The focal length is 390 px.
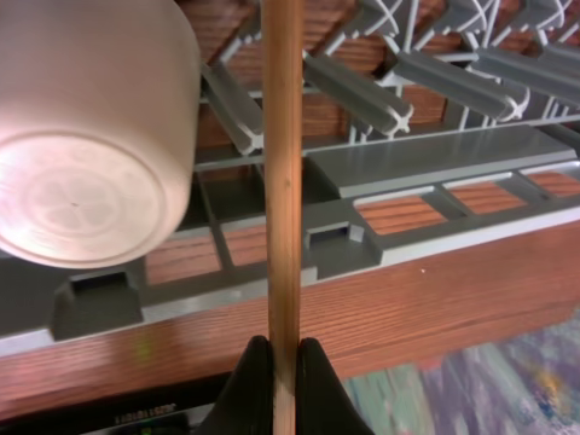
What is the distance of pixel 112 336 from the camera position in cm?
27.4

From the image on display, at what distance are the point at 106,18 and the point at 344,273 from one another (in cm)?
11.8

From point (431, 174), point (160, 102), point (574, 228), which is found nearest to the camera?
point (160, 102)

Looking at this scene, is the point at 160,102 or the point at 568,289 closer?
the point at 160,102

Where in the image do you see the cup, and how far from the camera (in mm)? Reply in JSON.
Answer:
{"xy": [69, 133], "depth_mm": 85}

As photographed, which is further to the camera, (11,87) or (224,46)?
(224,46)

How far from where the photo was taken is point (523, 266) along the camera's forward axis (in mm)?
416

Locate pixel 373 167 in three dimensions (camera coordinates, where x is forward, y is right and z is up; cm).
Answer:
(20.9, 4.4, 2.7)

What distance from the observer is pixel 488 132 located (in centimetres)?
25.4

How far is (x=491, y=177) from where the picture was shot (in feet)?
0.713

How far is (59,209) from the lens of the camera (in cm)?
9.5

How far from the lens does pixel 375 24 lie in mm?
182

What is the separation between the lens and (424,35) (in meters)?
0.206

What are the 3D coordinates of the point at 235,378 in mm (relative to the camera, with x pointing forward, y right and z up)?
(72, -10, -30)

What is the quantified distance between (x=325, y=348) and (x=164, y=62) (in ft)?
1.059

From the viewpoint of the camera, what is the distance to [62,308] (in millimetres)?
136

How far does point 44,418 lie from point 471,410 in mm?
734

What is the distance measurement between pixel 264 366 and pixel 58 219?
0.063 metres
